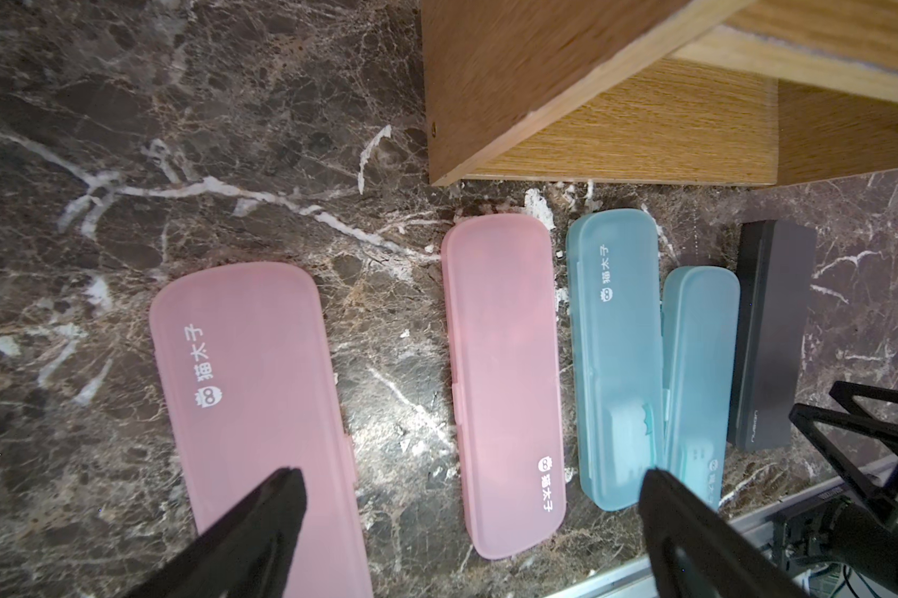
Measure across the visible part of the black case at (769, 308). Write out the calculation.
True size ≈ 19.6 cm
Edges: (751, 450), (781, 220)
Size in pixels = √((781 − 751)² + (450 − 220)²) = 232 px
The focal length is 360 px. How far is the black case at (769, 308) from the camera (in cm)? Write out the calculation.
Distance from the camera = focal length × true size ÷ size in pixels = 360 × 19.6 ÷ 232 = 30.4 cm
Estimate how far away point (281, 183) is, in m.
0.197
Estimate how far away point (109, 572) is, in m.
0.181
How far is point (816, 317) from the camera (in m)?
0.392
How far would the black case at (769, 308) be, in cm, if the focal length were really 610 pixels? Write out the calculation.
Distance from the camera = focal length × true size ÷ size in pixels = 610 × 19.6 ÷ 232 = 51.5 cm
